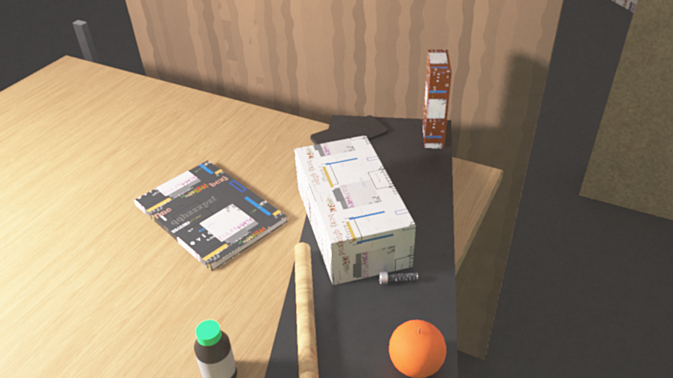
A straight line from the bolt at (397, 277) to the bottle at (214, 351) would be 30.2 cm long.
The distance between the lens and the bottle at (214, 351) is 73.2 cm.
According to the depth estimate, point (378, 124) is 122.5 cm from the camera.
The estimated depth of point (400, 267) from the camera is 92.2 cm.
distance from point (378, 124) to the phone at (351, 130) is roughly 6.1 cm
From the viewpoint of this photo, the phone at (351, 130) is 121.1 cm away.
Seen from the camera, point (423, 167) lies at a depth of 112.3 cm.
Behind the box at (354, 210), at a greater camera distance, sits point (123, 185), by 21.6 cm.
